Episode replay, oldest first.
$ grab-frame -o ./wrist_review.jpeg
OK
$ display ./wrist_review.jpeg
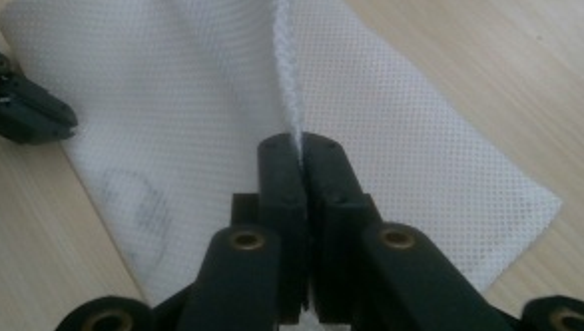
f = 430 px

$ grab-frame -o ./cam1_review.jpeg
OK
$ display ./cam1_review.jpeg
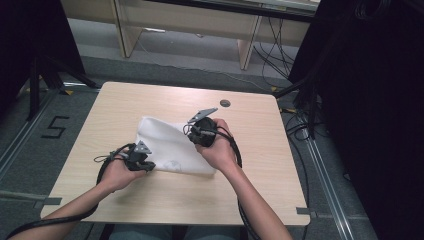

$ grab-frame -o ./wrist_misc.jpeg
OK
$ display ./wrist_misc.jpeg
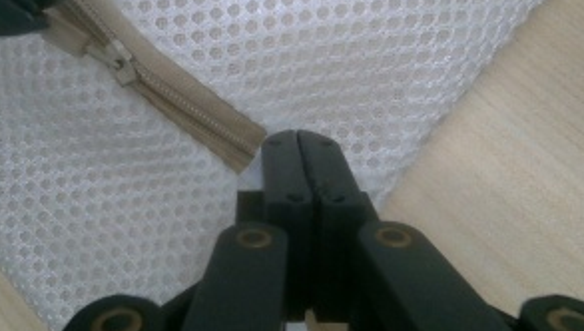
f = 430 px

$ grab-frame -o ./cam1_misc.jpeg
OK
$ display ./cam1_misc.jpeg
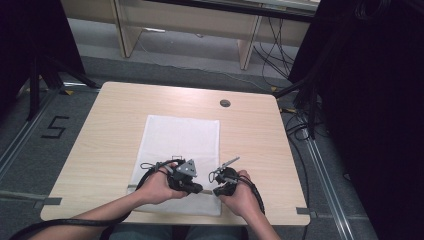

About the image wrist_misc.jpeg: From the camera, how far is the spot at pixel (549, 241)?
11.3 centimetres
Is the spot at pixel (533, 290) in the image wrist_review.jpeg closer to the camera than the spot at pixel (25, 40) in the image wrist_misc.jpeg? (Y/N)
N
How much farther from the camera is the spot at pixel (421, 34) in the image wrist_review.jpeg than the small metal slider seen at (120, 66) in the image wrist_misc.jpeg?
19.5 centimetres
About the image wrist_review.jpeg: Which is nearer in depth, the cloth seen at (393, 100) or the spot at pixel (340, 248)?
The spot at pixel (340, 248)
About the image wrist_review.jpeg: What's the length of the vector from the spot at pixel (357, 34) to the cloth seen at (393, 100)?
5.1 centimetres
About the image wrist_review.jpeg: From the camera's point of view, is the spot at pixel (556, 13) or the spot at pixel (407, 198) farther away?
The spot at pixel (556, 13)
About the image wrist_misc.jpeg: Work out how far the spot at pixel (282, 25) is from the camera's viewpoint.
10.6 centimetres
